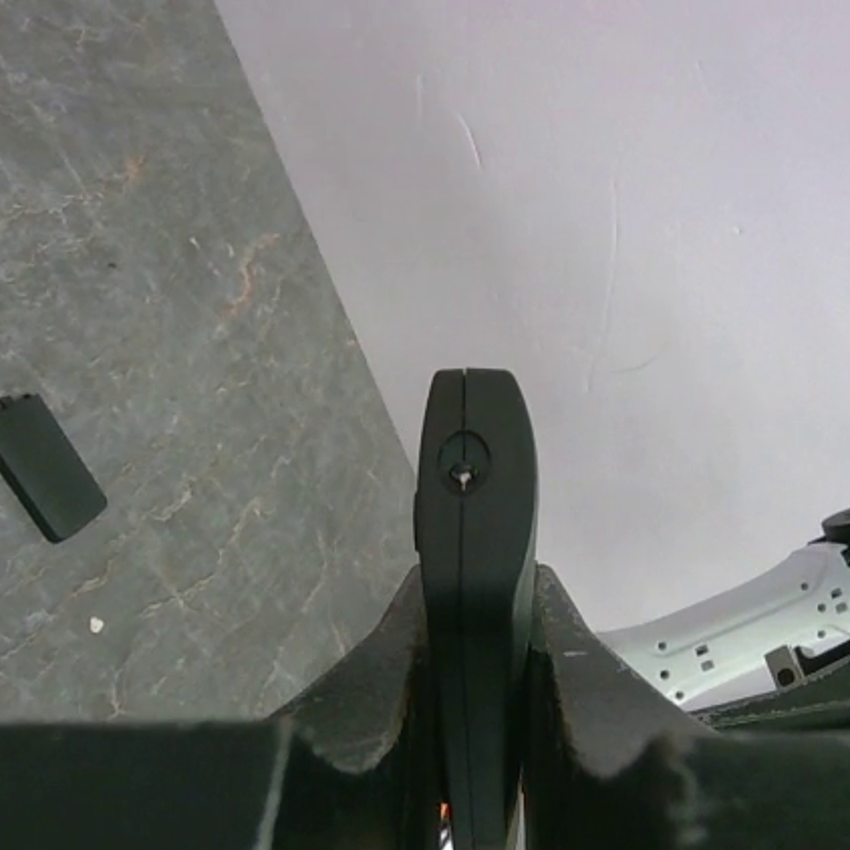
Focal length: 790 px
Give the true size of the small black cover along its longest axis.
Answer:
Somewhere around 2.3 inches.
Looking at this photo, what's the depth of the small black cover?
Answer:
The depth is 12.4 inches.
